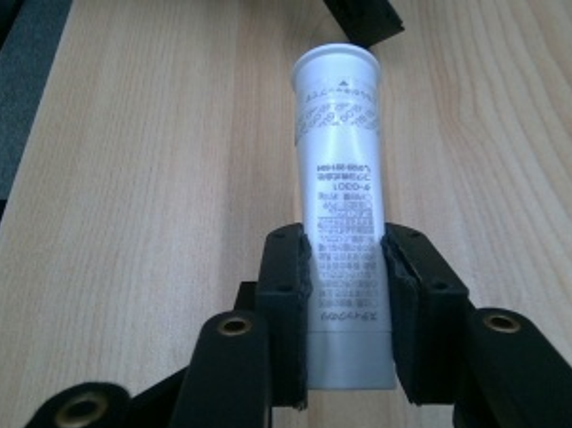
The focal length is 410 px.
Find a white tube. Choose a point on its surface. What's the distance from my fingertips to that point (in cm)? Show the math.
Where the fingertips would meet: at (339, 252), depth ≈ 11.2 cm
White tube: at (337, 71), depth ≈ 8.8 cm
Forward = object depth - fingertip depth = 8.8 - 11.2 = -2.4 cm
Right of the fingertips ≈ -0.2 cm
Down from the fingertips ≈ -4.0 cm
Total distance = sqrt(forward^2 + right^2 + down^2) = sqrt((-2.4)^2 + (-0.2)^2 + (-4.0)^2) = 4.7 cm
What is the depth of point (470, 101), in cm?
18.9
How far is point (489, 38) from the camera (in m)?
0.21
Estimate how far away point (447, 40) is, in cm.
20.7
